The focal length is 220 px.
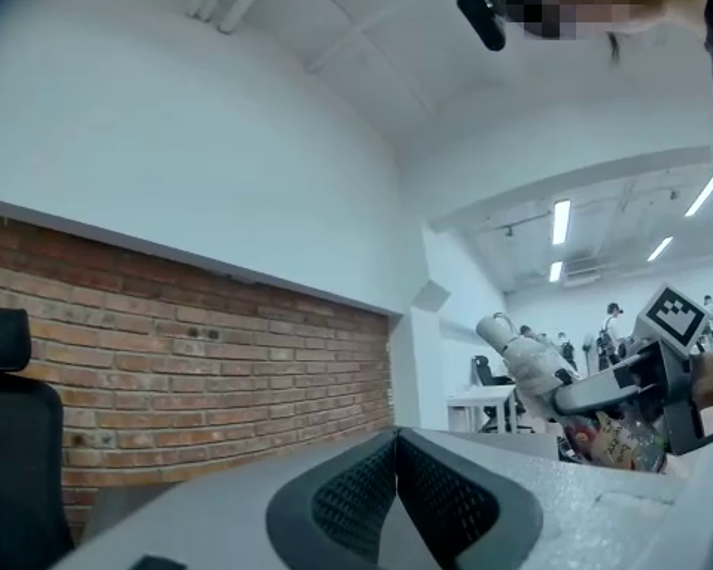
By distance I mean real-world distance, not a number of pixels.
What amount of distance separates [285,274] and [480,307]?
3.059m

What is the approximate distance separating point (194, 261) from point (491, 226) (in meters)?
3.665

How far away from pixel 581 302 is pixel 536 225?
298.0 centimetres

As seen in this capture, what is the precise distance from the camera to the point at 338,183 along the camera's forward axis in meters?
1.343

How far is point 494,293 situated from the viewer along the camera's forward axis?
4193mm

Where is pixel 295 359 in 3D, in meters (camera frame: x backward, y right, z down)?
(-1.003, -0.288, 0.336)

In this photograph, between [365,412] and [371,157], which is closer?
[365,412]

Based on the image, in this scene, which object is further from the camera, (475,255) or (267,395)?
(475,255)

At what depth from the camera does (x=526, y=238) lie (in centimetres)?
326.6

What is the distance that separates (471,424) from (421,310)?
1599 mm

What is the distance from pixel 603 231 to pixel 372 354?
517.5 cm

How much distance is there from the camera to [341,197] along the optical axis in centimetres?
133.1

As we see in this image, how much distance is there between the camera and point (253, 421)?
77.8cm

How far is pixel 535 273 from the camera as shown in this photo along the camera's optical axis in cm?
430.2

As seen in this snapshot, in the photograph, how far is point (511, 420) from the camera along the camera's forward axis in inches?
72.82

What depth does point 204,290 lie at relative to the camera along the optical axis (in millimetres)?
819

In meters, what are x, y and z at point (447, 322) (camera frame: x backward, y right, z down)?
(-2.192, 0.946, 0.382)

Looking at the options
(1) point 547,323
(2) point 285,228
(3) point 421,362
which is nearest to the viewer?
(2) point 285,228

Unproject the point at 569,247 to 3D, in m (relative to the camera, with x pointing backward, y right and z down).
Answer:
(-3.542, 4.485, -0.981)

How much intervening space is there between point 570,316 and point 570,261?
137.2 centimetres

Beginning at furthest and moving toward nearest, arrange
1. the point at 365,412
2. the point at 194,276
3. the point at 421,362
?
the point at 421,362 → the point at 365,412 → the point at 194,276

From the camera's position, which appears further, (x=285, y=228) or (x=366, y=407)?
(x=366, y=407)

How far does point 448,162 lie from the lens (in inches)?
65.64
